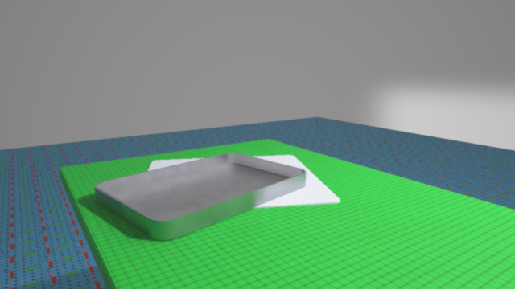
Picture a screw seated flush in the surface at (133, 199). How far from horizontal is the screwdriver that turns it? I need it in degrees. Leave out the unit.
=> 90
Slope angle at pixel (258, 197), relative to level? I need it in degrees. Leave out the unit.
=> 90
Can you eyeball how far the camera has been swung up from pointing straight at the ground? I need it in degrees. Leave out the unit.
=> 78
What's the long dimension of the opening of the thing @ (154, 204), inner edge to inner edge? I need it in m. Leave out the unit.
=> 0.300
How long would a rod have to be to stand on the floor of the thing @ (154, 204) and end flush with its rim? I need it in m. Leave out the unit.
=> 0.022
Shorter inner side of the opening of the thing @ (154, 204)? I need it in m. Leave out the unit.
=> 0.203
